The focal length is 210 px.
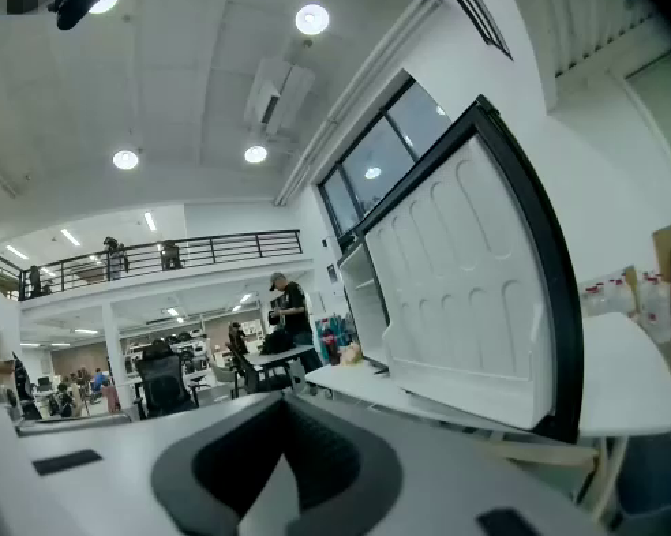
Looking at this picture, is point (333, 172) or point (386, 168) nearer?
point (386, 168)

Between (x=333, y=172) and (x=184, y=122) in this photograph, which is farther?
(x=333, y=172)

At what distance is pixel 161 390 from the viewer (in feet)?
4.701

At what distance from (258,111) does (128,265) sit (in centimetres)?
443.3

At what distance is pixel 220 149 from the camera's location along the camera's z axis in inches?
175.53

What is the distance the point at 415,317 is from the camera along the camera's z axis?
0.445 m

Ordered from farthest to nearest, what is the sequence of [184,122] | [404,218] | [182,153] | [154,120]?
[182,153] > [184,122] > [154,120] > [404,218]

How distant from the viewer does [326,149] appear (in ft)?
15.562

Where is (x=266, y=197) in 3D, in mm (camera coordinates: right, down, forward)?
(-1983, -2172, 5838)

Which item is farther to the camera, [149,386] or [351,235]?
[351,235]

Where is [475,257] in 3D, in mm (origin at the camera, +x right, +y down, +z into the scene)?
(213, -20, 300)

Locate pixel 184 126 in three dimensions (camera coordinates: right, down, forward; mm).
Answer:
(-3158, -3376, 3441)

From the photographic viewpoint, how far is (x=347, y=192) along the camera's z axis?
16.542 ft

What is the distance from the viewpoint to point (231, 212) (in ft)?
17.316

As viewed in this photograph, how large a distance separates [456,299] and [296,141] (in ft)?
19.554

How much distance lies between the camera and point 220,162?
15.904ft

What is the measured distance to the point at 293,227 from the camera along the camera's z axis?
620.7 cm

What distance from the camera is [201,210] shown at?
479.3cm

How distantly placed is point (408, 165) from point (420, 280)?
13.154 feet

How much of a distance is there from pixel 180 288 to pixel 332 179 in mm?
4661

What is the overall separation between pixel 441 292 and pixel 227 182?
6246 mm

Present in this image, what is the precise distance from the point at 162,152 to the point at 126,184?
4.206ft

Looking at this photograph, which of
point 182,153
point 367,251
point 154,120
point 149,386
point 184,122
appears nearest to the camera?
point 367,251
